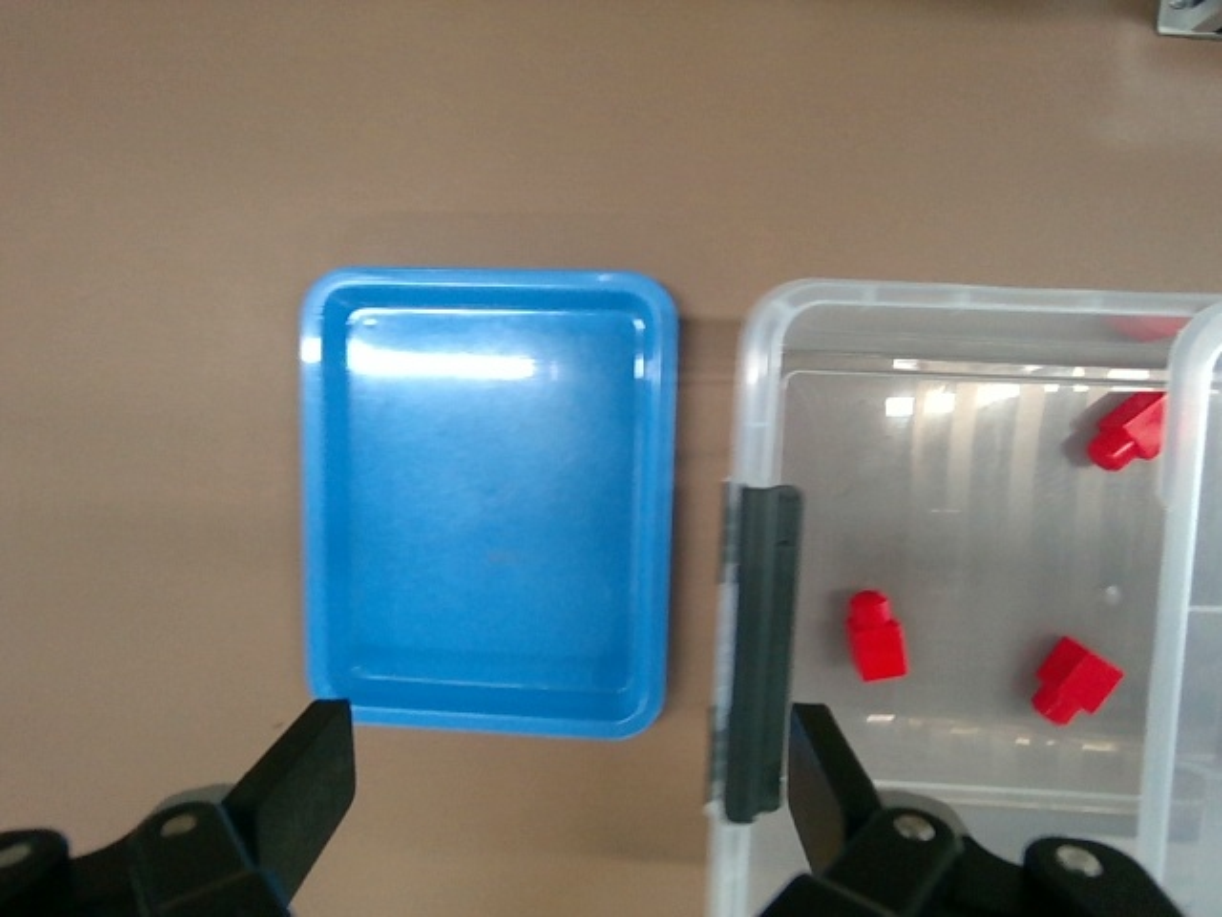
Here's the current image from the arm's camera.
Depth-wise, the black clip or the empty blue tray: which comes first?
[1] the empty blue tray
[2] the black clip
2
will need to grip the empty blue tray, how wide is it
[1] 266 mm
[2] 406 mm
1
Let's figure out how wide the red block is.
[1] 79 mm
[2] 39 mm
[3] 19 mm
2
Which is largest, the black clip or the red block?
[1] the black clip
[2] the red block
1
